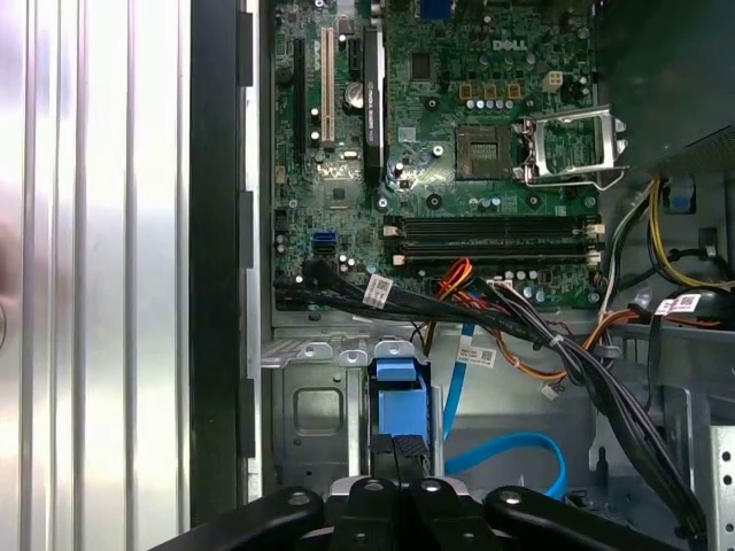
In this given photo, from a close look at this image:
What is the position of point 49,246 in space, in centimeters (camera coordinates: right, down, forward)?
(-24.7, -2.7, 35.3)

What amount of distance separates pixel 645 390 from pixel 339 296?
192 mm

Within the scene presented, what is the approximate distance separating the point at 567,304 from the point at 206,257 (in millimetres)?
271

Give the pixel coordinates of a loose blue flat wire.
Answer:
(513, 440)

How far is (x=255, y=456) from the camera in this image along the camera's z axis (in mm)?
183

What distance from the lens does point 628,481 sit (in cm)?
31.5

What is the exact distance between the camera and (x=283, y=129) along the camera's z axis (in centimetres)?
34.1

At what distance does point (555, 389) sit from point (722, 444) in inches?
6.13

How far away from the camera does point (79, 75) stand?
1.178 ft

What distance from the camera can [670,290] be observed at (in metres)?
0.345

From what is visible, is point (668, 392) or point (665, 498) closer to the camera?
point (665, 498)

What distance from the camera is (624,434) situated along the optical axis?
235mm

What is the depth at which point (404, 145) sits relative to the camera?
343mm

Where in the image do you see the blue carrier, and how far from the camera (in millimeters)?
[396,396], 196 millimeters

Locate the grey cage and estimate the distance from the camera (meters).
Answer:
(308, 416), 0.345 meters

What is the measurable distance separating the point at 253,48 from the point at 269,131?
0.156 meters

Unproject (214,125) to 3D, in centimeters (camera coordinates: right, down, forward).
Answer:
(-6.0, -6.2, 18.1)

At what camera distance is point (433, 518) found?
0.096 m

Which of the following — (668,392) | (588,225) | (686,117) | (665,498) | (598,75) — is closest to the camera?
(665,498)

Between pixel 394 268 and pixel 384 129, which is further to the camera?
pixel 394 268
